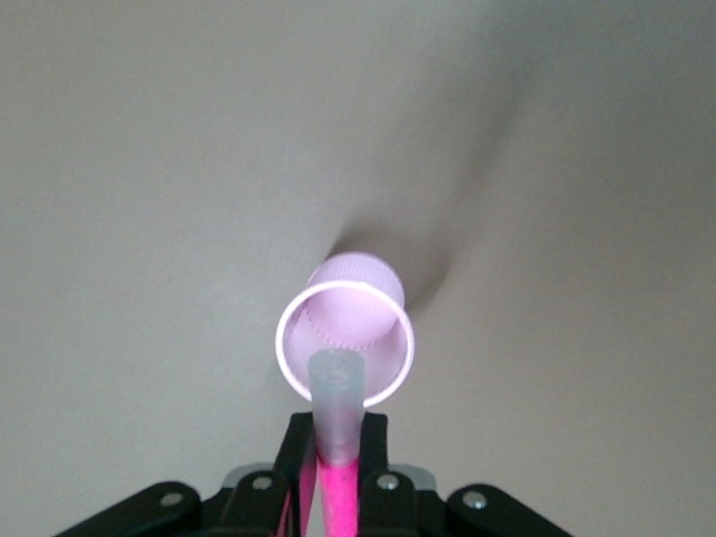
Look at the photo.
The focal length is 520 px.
Prompt: Of the point at (272, 128) and the slim magenta-pink marker located at (335, 477), which is a longer way from the camera?
Response: the point at (272, 128)

Prompt: nearer the camera? the point at (573, 495) or the point at (639, 77)
Response: the point at (639, 77)

Prompt: Along the viewing direction, how far away is the point at (395, 181), in cm? A rough figure will do.
Response: about 40 centimeters

